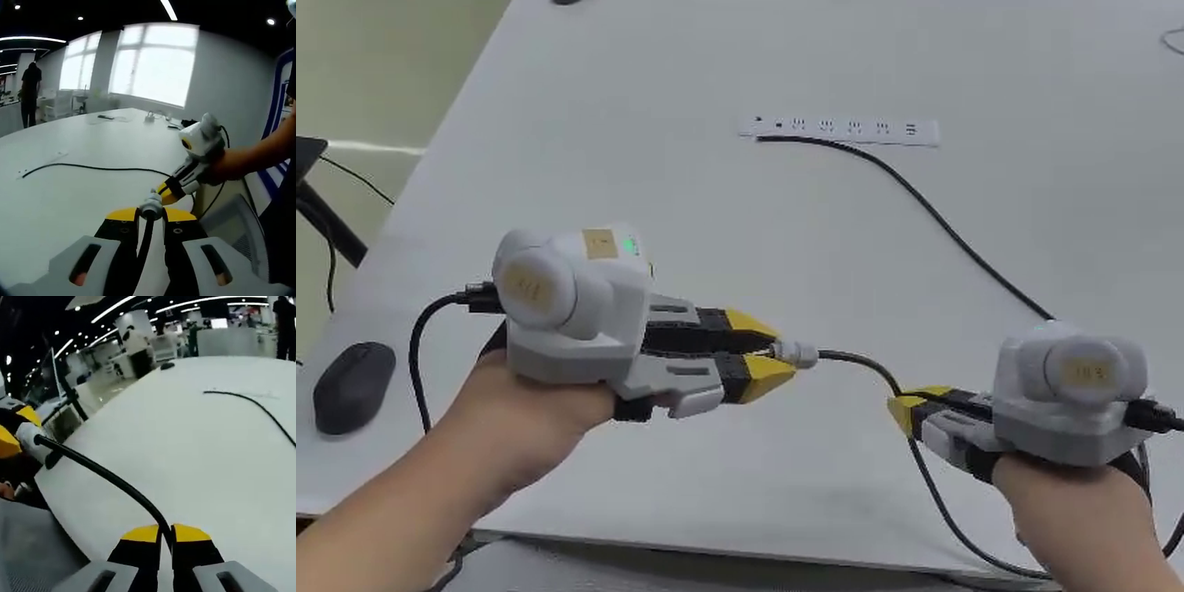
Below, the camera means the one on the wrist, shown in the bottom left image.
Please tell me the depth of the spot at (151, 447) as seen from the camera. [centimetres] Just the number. 37.7
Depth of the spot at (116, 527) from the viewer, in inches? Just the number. 9.6
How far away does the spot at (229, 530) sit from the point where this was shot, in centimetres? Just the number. 17.2
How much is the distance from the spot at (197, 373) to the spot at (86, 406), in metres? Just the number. 1.747
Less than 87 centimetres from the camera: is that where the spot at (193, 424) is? yes
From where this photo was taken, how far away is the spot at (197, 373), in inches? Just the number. 26.9
